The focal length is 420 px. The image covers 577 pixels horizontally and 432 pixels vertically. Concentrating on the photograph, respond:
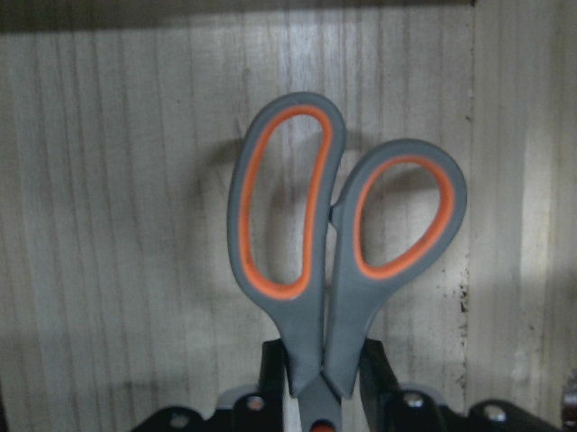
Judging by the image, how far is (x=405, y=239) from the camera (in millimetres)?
173

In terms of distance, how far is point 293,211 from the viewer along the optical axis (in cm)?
17.1

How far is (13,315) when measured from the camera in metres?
0.175

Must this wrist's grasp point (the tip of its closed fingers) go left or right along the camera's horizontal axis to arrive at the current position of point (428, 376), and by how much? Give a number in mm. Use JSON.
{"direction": "right", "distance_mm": 47}

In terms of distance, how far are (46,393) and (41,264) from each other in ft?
0.189

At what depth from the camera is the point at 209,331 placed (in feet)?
0.579

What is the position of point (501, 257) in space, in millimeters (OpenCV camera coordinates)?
(74, 15, 147)

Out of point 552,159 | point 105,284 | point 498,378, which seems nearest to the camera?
point 552,159

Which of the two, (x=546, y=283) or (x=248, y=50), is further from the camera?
(x=248, y=50)

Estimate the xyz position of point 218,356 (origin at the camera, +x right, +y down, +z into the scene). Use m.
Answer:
(-0.030, 0.060, 0.178)

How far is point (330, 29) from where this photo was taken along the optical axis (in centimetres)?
16.0

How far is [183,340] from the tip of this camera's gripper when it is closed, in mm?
60

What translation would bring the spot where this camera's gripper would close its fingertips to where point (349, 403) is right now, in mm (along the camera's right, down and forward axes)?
(14, 23, 20)

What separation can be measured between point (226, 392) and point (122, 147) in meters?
0.102

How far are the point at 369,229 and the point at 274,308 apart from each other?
0.178ft

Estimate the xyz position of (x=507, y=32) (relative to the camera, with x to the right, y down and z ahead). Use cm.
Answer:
(7.5, -6.3, 14.4)

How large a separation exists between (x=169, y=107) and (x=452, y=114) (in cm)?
11.1

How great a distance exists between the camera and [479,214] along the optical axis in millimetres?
163

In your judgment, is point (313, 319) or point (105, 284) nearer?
point (313, 319)

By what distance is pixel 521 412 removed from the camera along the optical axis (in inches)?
4.12

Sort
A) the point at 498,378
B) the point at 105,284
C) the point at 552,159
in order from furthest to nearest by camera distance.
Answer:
1. the point at 105,284
2. the point at 498,378
3. the point at 552,159

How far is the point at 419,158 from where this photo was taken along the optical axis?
14.0 centimetres

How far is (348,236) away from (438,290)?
0.059 meters

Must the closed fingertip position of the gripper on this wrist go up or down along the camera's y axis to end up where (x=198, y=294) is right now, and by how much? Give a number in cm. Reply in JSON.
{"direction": "up", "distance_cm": 2.5}

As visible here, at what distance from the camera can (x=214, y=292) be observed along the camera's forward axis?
175mm

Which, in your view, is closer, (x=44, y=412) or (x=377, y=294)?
(x=377, y=294)

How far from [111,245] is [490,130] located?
0.509 ft
